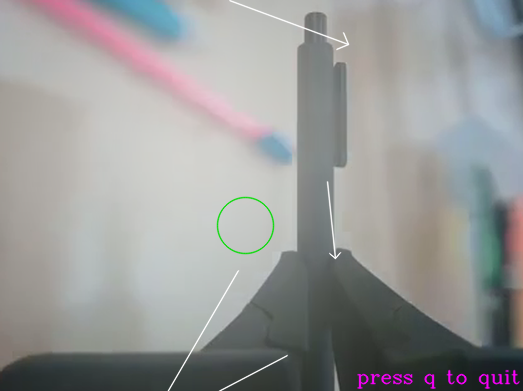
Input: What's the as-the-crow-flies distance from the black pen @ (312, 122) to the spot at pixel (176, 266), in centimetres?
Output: Approx. 8.7 centimeters
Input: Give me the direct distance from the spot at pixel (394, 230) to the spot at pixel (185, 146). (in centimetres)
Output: Approx. 15.0 centimeters
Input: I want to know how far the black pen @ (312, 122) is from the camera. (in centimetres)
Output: Approx. 10.3 centimeters
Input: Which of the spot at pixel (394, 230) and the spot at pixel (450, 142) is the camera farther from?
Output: The spot at pixel (450, 142)
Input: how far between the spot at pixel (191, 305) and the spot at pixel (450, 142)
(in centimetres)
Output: Approx. 24.3 centimeters
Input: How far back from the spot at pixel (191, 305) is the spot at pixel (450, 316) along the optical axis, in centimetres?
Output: Approx. 10.9 centimeters
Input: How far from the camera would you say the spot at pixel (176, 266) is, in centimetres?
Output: Approx. 16.0 centimeters
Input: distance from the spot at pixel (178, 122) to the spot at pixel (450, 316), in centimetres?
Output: Approx. 22.0 centimeters
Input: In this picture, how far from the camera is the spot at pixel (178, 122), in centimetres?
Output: Approx. 17.9 centimeters
